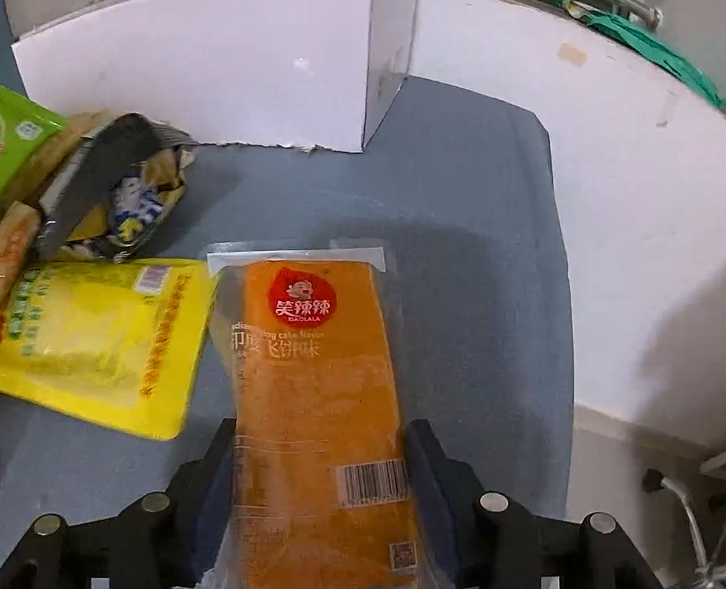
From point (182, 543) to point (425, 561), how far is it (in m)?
0.070

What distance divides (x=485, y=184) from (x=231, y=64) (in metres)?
0.175

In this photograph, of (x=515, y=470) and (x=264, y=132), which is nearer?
(x=515, y=470)

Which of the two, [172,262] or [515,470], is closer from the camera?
[515,470]

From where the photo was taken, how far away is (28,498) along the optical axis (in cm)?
8.8

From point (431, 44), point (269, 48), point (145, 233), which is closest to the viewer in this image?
point (145, 233)

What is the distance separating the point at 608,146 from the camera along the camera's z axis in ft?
1.156

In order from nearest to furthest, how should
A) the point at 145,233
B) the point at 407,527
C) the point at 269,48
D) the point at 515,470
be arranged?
the point at 407,527, the point at 515,470, the point at 145,233, the point at 269,48

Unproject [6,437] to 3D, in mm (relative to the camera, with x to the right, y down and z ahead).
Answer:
(-152, 58, 101)

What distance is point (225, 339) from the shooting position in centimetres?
13.6

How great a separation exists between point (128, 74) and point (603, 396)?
923 millimetres

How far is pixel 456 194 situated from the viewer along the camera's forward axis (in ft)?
0.732

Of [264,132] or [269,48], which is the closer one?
[269,48]

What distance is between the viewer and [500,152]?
27.0cm

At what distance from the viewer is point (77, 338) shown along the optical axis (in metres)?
0.118

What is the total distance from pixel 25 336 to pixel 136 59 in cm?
18.5

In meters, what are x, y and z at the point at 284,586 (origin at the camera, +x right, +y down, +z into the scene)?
(-0.019, 0.079, 0.080)

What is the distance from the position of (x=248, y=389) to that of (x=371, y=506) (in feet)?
0.172

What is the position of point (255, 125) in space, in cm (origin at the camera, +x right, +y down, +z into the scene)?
(-6.6, -11.1, 22.2)

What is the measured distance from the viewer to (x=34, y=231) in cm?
11.9

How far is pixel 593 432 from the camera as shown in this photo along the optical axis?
0.767 metres

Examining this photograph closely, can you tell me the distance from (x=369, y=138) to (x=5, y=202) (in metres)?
0.226

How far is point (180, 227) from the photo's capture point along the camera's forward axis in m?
0.185
